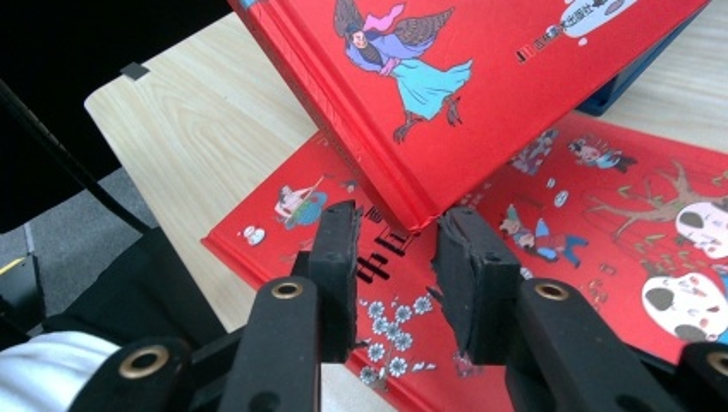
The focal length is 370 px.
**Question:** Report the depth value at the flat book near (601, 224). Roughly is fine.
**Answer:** The depth is 159 millimetres.

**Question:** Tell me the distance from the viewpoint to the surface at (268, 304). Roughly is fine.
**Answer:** Looks like 64 millimetres.

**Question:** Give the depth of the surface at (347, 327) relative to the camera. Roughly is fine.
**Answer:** Looks like 76 millimetres.

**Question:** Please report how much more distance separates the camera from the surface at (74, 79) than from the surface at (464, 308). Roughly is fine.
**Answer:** Around 824 millimetres deeper.

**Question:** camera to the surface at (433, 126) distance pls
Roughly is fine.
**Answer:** It's about 99 millimetres away.

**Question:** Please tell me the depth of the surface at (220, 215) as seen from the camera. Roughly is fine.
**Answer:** 253 millimetres.

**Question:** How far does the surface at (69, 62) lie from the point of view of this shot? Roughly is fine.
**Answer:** I'd estimate 875 millimetres.

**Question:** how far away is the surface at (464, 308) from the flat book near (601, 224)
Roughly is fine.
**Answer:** Around 115 millimetres.

